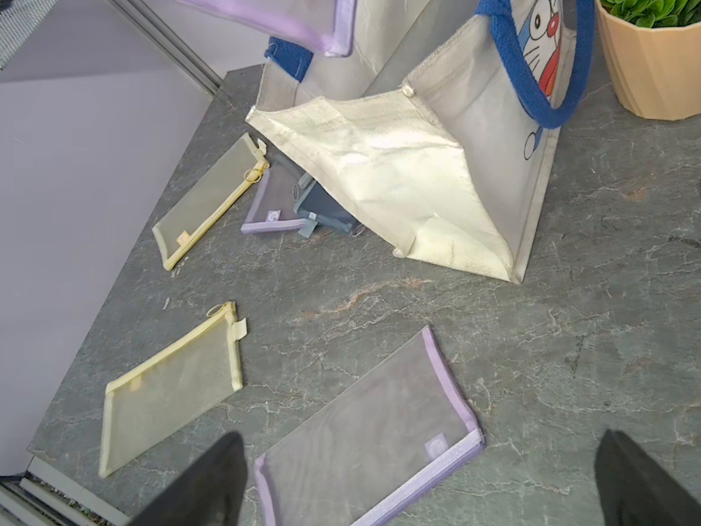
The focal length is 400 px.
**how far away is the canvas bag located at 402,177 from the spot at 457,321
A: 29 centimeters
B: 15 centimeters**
B

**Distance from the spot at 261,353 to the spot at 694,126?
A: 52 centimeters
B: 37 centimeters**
A

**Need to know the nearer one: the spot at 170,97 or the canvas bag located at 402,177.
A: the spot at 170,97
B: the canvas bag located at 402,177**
B

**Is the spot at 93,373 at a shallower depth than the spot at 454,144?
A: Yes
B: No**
B

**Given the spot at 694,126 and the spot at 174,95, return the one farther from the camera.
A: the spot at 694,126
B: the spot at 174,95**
B

